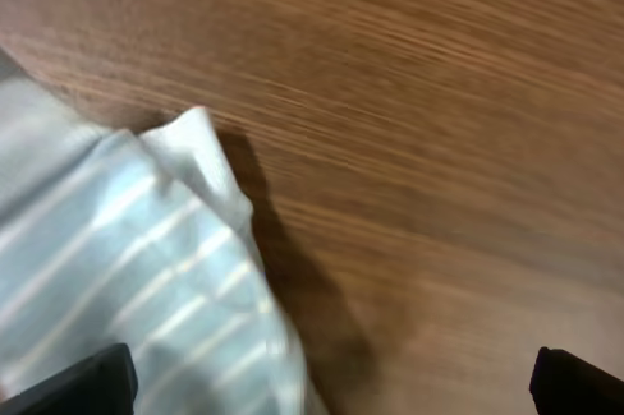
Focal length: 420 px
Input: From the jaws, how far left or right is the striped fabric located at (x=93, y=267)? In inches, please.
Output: 2.6 inches to the left
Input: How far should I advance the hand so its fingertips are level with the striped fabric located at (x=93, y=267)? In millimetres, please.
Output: 20 millimetres
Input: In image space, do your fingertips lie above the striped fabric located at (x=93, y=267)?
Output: no
